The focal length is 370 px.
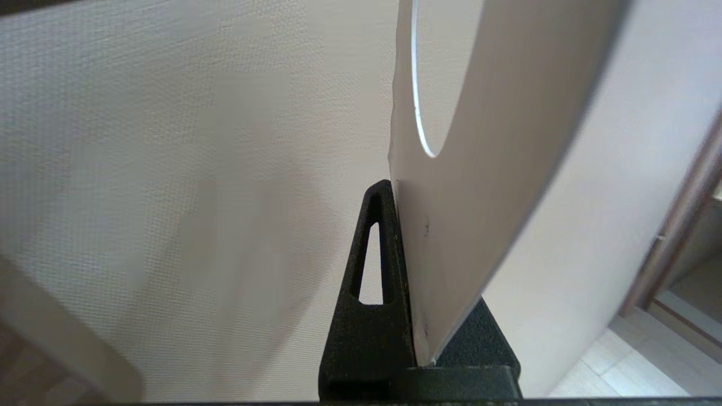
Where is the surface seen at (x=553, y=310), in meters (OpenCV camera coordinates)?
(0.355, 0.192, 0.694)

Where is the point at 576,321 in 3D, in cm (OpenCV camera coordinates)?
(46.9, 24.8, 81.3)

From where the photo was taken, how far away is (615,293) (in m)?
0.90

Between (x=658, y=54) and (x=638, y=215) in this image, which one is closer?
(x=658, y=54)

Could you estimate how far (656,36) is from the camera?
438 millimetres

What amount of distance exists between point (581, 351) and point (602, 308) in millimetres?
148

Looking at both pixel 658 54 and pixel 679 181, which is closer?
pixel 658 54

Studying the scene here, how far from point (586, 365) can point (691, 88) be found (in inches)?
28.35

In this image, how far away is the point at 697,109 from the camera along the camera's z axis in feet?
2.01

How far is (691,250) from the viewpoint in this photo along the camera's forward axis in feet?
2.88

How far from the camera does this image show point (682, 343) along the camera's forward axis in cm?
93.2

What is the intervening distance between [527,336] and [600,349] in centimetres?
46.7

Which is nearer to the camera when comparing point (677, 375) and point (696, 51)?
point (696, 51)

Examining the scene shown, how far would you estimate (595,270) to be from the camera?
0.73 metres

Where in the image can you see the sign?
[497, 169]

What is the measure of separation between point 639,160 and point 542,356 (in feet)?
1.48

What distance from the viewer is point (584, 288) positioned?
0.73 meters

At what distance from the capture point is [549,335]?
750mm
